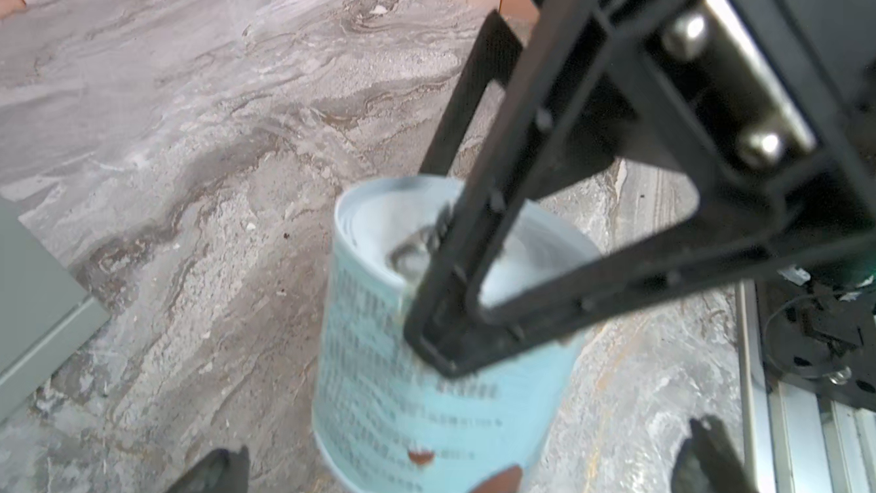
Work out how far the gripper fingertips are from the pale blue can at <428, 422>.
About 1.0 cm
